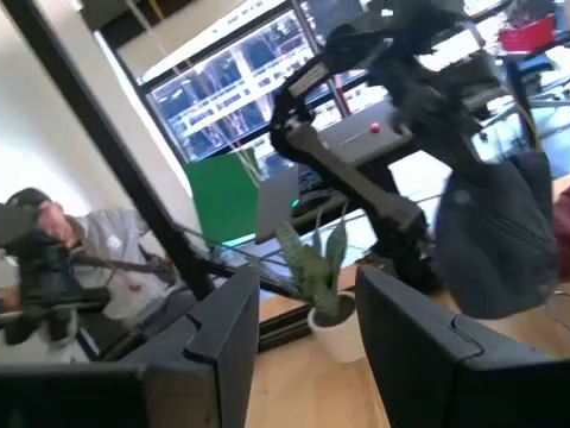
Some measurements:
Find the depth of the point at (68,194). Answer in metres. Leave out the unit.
3.16
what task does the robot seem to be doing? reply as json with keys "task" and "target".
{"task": "seems to be reaching for something on the table, maybe to grasp it", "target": "probably the plant in the white pot"}
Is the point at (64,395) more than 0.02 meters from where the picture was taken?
Yes.
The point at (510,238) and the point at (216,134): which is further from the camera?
point at (216,134)
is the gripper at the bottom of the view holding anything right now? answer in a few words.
no, its jaws look open and empty
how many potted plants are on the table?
there's one potted plant on the table.
